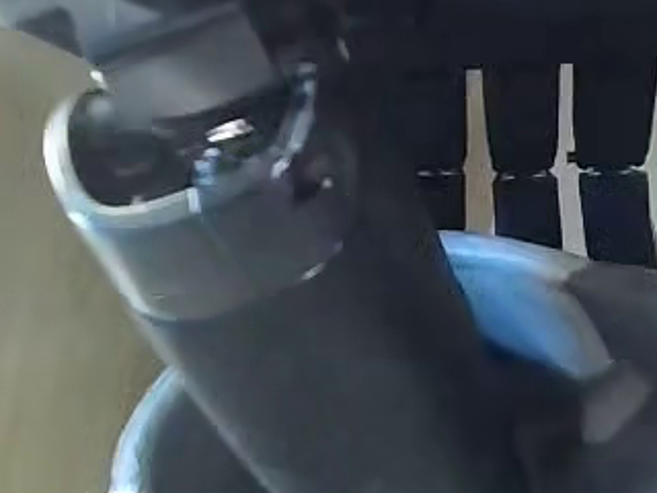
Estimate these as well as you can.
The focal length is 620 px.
Say the depth of the spot at pixel (212, 116).
approx. 2.4 inches
Compute the norm of the vector from the spot at pixel (456, 307) to the spot at pixel (220, 418).
approx. 1.1 inches
Give the depth of the spot at pixel (317, 428) relative to the camera.
approx. 2.7 inches
Tell me the distance between the camera and the spot at pixel (456, 307).
approx. 2.8 inches
So how far away from us is the spot at pixel (423, 280) in this picture?
approx. 2.6 inches
distance from camera to the spot at pixel (329, 374)?
approx. 2.6 inches
The spot at pixel (220, 418) is how far from the camera?
approx. 2.8 inches
